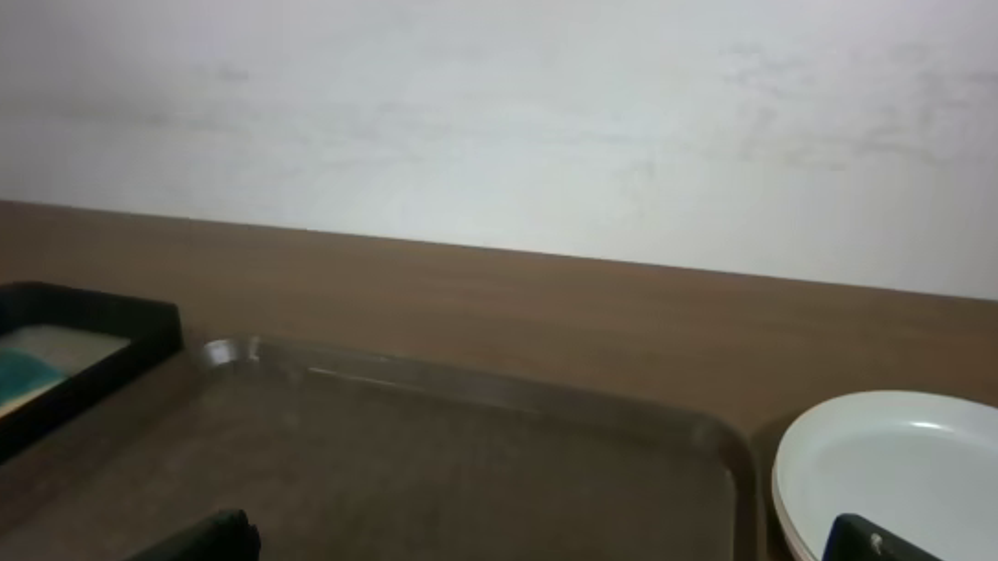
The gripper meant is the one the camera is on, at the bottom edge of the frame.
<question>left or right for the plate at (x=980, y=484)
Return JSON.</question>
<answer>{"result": "right"}</answer>
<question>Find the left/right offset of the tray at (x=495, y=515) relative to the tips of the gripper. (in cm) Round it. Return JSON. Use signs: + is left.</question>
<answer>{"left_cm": 2}</answer>
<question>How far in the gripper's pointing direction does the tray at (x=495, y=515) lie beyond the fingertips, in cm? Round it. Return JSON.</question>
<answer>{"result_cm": 18}</answer>
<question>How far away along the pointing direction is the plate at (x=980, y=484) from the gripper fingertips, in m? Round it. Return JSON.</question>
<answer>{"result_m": 0.20}</answer>
